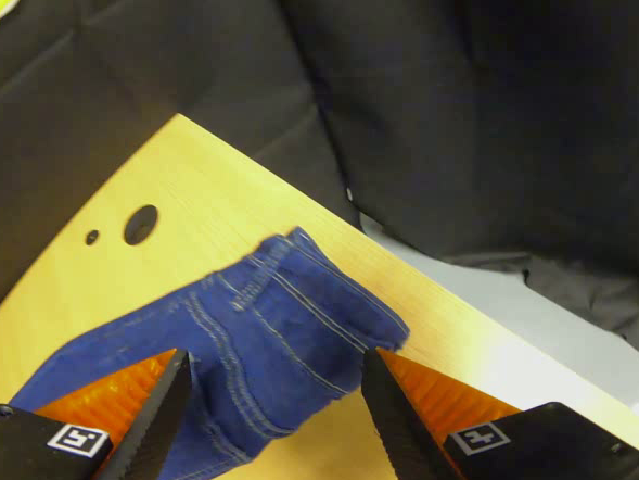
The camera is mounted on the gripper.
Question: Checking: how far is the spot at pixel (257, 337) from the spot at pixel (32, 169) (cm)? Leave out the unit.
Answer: 32.6

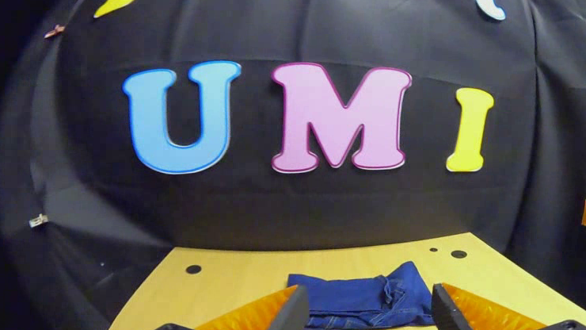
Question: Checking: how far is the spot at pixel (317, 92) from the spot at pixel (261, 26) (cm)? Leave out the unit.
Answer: 24.7

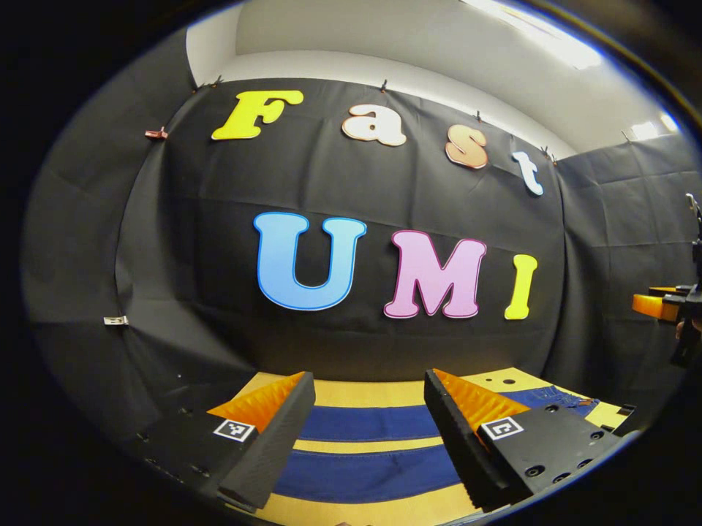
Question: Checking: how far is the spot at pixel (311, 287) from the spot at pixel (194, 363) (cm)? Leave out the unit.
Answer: 54.3

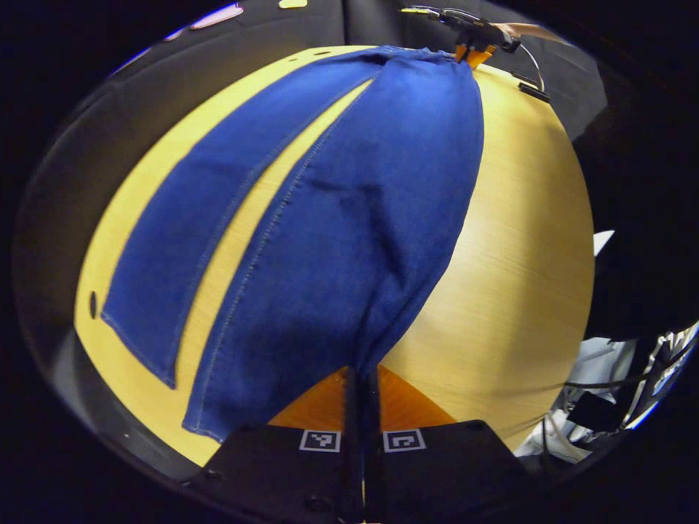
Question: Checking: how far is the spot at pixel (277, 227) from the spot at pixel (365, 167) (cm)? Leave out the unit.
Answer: 10.3

